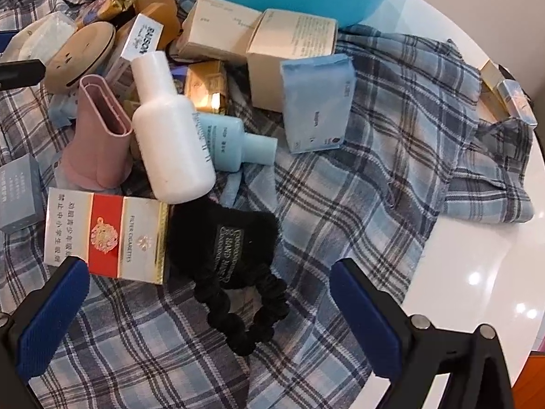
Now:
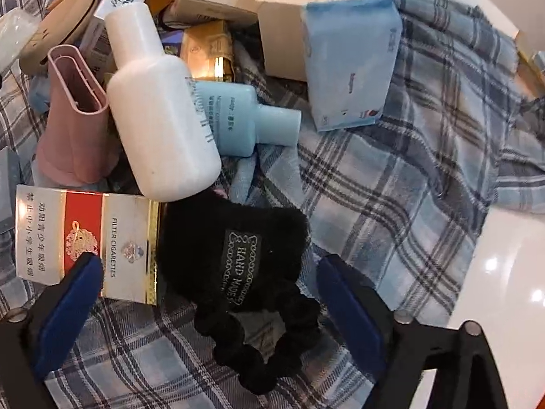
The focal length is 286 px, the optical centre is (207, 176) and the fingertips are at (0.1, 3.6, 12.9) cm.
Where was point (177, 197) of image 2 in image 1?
[182, 200]
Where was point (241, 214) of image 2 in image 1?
[229, 215]
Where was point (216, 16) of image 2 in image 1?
[215, 57]
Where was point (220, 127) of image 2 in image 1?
[215, 149]
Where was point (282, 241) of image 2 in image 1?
[259, 235]
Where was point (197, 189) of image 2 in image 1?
[198, 195]
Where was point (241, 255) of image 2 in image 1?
[228, 243]
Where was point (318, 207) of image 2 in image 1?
[289, 213]
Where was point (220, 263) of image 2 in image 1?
[213, 250]
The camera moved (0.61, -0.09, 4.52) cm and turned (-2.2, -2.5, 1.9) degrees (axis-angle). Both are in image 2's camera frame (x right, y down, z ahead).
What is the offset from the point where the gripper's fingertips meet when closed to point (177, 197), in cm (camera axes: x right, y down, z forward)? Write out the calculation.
In image 1: (182, 200)
Lens distortion: small
With the camera's turn undone = (182, 200) rotated by (2.2, 2.5, -1.9) degrees = (195, 190)
Shift in x = 195 − 177 = 18 px
Pixels from centre = 195 − 207 = -12 px
Depth = (focal length × move right − pixels from centre × move ahead) ÷ shift = (286 × 0.61 − (-12) × 4.52) ÷ 18 = (174.46 − (-54.24)) ÷ 18 = 228.7 ÷ 18 = 12.7 cm
Right of the camera = (x − centre x) × depth ÷ focal length = (177 − 207) × 12.7 ÷ 286 = -1.3 cm
Down from the camera = (y − centre y) × depth ÷ focal length = (197 − 176) × 12.7 ÷ 286 = 0.9 cm
From the fingertips = (right, down, depth) − fingertips = (-1.3, 0.9, 12.7) − (0.1, 3.6, 12.9) = (-1.4, -2.7, -0.2) cm
Is that point where the fingertips would close? no
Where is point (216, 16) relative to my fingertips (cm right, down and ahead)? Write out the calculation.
In image 1: (215, 57)
Lens distortion: too large to triangulate
Depth ≈ 15.8 cm
Right of the camera ≈ 0.6 cm
Down from the camera ≈ -9.9 cm
From the fingertips = (right, down, depth) − fingertips = (0.6, -9.9, 15.8) − (0.1, 3.6, 12.9) = (0.5, -13.5, 2.9) cm
Is that point where the fingertips would close? no
